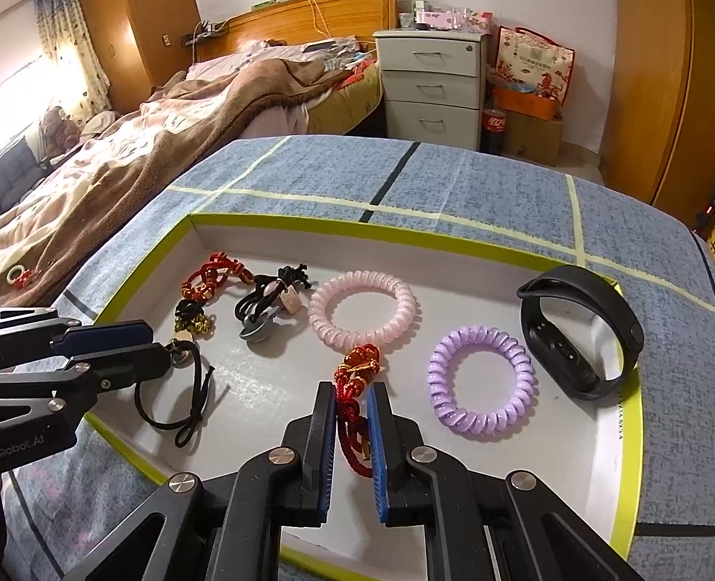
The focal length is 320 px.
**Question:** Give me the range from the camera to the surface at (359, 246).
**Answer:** The estimated depth of the surface at (359, 246) from the camera is 0.178 meters.

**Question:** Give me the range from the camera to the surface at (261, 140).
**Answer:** The estimated depth of the surface at (261, 140) from the camera is 0.368 meters.

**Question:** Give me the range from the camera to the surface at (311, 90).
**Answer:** The estimated depth of the surface at (311, 90) from the camera is 0.902 meters.

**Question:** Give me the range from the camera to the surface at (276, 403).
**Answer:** The estimated depth of the surface at (276, 403) from the camera is 0.140 meters.

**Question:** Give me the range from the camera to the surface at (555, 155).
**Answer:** The estimated depth of the surface at (555, 155) from the camera is 1.192 meters.

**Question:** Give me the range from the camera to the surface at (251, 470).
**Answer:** The estimated depth of the surface at (251, 470) from the camera is 0.065 meters.

